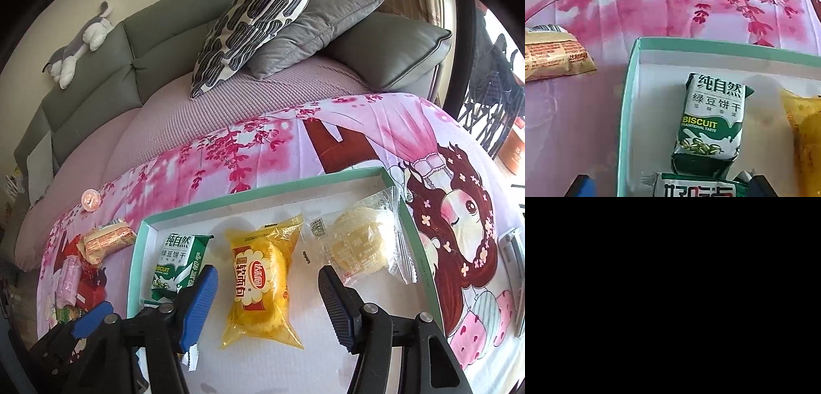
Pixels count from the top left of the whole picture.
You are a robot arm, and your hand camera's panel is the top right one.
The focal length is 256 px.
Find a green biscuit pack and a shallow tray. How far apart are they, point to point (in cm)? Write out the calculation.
Green biscuit pack: pixel (714, 124), depth ≈ 16.2 cm
Shallow tray: pixel (625, 143), depth ≈ 15.7 cm
Offset in the image plane ≈ 5.8 cm
Depth offset = 16.2 - 15.7 = 0.5 cm
Distance = sqrt(offset in the image plane^2 + depth offset^2) = sqrt(5.8^2 + 0.5^2) = 5.8 cm
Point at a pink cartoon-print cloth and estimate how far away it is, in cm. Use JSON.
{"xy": [629, 10], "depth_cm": 23.7}
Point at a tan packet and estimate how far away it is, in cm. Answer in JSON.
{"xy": [533, 56], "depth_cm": 15.2}
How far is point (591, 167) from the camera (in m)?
0.168
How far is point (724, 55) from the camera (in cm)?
20.3
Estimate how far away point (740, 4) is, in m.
0.260
